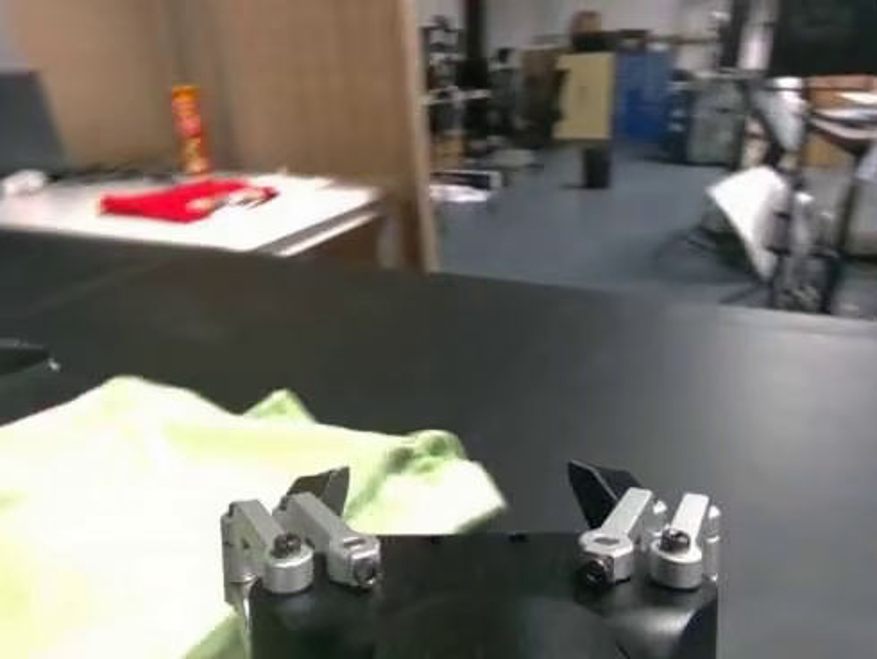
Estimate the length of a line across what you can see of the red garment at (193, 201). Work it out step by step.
Real span: about 28.0 cm
Edges: (114, 214), (273, 189)
Span in the image = sqrt((273 - 114)^2 + (214 - 189)^2) = 161 px
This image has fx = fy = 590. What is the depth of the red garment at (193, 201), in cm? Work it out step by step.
Depth = focal length * real span / span in the image = 590 * 28.0 / 161 = 102.6 cm
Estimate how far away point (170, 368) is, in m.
0.481
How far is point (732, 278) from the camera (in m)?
2.819
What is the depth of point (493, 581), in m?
0.147
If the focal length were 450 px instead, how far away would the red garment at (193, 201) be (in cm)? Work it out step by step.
Depth = focal length * real span / span in the image = 450 * 28.0 / 161 = 78.3 cm
